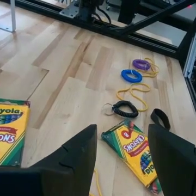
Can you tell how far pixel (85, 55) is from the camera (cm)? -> The depth of pixel (85, 55) is 48.4 centimeters.
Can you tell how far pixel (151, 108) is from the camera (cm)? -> The depth of pixel (151, 108) is 39.0 centimeters.
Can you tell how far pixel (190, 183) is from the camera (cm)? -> The depth of pixel (190, 183) is 6.2 centimeters.
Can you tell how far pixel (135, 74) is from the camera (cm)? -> The depth of pixel (135, 74) is 46.3 centimeters.
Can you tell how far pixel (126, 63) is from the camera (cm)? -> The depth of pixel (126, 63) is 50.8 centimeters.
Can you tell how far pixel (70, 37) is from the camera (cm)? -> The depth of pixel (70, 37) is 53.7 centimeters.
